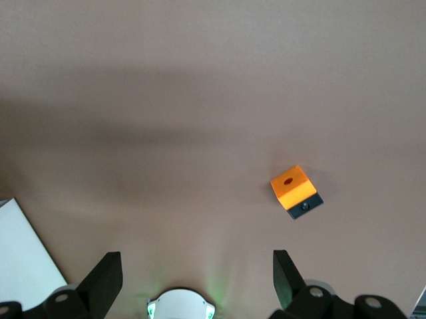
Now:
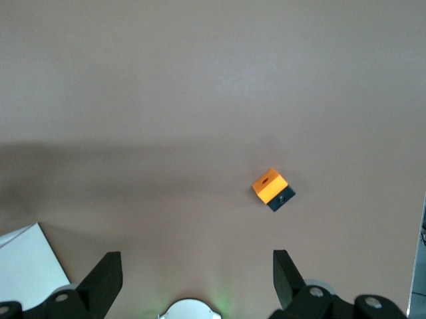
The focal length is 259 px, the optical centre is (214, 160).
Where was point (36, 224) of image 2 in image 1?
[12, 199]
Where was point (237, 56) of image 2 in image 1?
[280, 17]
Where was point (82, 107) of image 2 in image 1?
[65, 65]
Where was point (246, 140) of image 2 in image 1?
[272, 129]
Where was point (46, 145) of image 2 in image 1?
[21, 110]
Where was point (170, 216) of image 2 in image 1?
[170, 205]
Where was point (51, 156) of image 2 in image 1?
[27, 123]
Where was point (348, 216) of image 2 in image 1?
[371, 225]
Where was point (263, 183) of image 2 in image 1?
[285, 183]
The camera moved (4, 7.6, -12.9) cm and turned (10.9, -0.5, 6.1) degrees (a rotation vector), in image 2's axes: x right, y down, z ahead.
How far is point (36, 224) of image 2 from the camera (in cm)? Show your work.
Match in image 1: (12, 199)
Lens distortion: small
Without the rotation = (12, 199) rotated by (-10.9, 0.5, -6.1) degrees = (12, 274)
Disparity in y = 274 - 224 = 50 px
Pixels from centre = 274 - 160 = 114 px
Depth = (focal length * move down - pixels from centre * move ahead) / disparity = (259 * 7.6 - 114 * (-12.9)) / 50 = (1968.4 - (-1470.6)) / 50 = 3439 / 50 = 68.8 cm
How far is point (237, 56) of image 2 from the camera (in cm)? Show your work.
Match in image 1: (280, 17)
Lens distortion: small
Without the rotation = (280, 17) rotated by (-10.9, 0.5, -6.1) degrees = (265, 70)
Disparity in x = 265 - 237 = 28 px
Pixels from centre = 265 - 214 = 51 px
Depth = (focal length * move right - pixels from centre * move ahead) / disparity = (259 * 4 - 51 * (-12.9)) / 28 = (1036 - (-657.9)) / 28 = 1693.9 / 28 = 60.5 cm
